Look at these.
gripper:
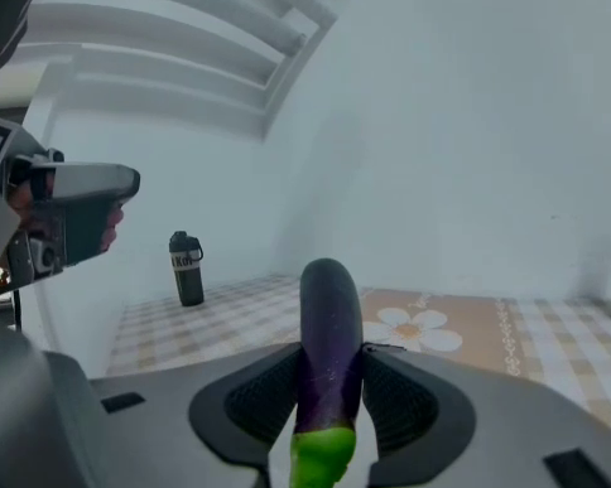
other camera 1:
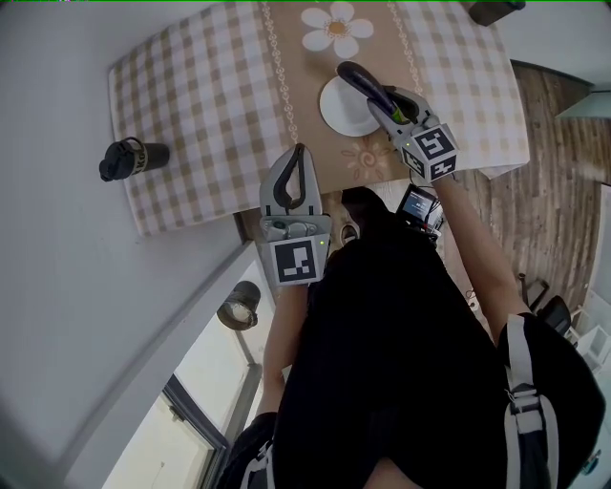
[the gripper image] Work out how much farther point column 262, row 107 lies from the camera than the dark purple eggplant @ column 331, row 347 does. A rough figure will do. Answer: approximately 85 cm
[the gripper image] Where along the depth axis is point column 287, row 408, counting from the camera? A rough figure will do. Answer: approximately 8 cm
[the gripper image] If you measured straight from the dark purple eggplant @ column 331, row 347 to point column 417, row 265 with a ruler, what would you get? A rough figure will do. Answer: approximately 43 cm
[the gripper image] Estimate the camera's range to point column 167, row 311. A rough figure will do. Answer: approximately 48 cm
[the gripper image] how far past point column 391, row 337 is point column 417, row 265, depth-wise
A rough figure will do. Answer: approximately 17 cm
